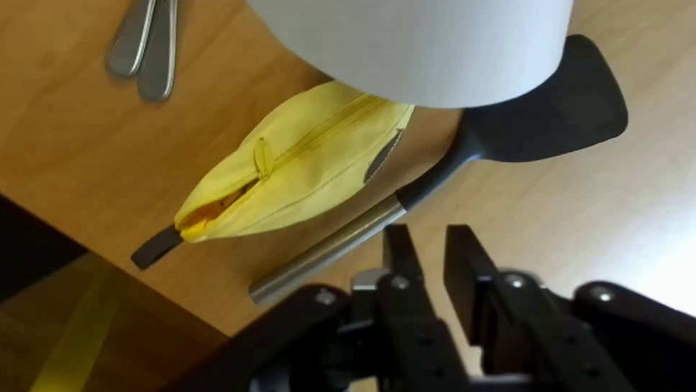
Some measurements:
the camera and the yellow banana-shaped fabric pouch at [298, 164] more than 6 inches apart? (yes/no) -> Yes
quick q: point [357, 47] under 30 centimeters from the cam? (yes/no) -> Yes
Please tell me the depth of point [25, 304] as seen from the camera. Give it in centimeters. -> Around 132.7 centimeters
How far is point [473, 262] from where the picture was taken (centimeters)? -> Around 14.2 centimeters
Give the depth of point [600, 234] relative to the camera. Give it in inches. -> Around 19.6 inches
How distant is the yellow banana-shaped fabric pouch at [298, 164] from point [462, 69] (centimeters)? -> Around 21.1 centimeters
